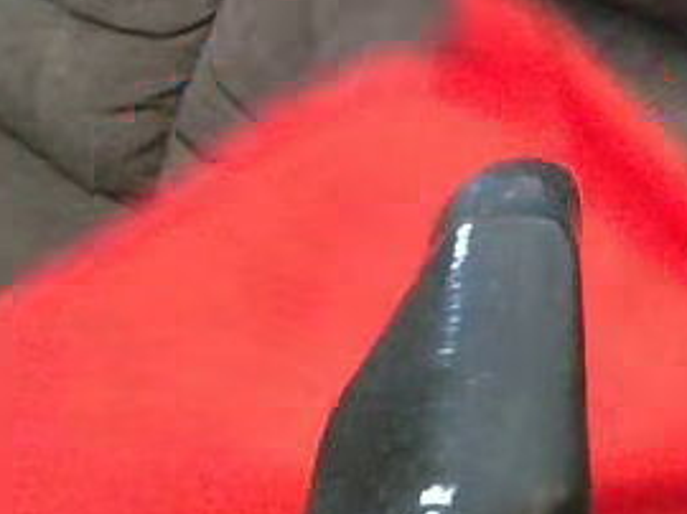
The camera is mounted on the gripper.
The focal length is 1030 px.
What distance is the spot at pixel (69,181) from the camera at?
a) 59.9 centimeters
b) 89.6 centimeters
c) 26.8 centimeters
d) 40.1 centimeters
b)
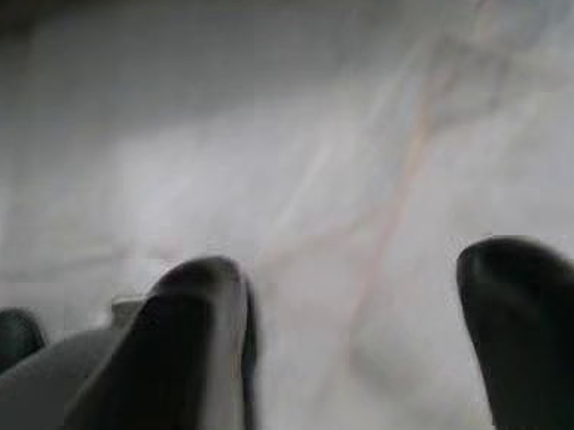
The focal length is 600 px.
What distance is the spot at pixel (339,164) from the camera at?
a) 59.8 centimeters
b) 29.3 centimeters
a)
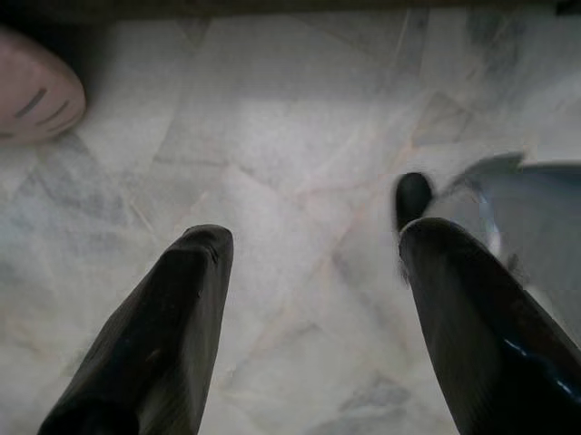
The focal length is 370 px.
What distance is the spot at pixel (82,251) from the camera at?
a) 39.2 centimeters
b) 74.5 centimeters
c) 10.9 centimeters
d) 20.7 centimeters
b)
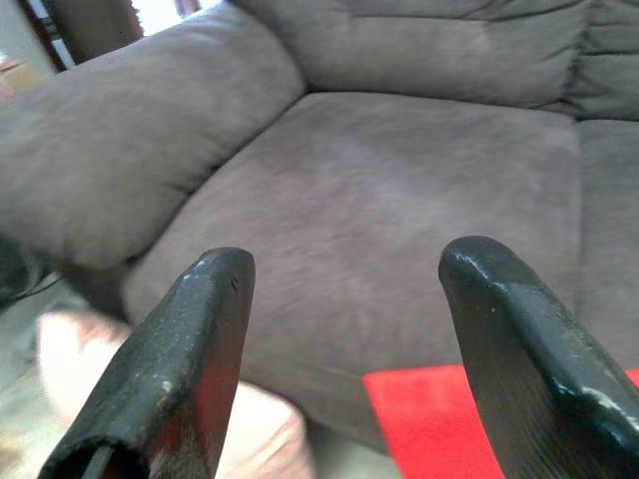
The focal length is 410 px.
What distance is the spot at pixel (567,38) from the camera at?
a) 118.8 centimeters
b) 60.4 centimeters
b)
